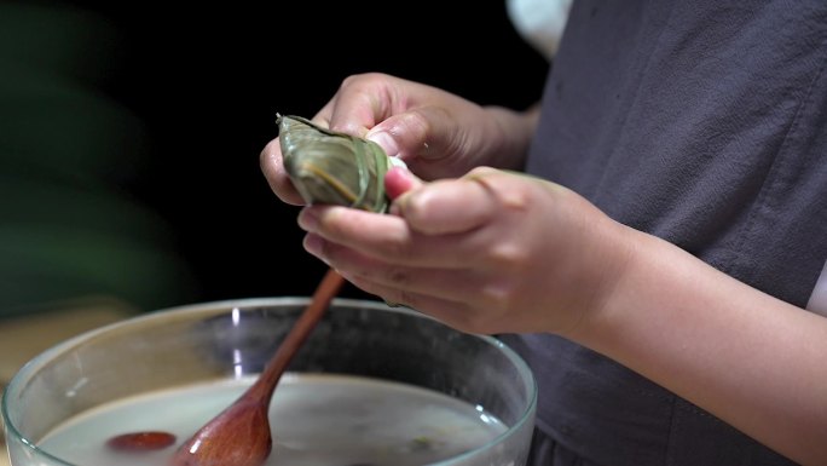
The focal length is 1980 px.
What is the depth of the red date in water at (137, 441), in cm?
105.5
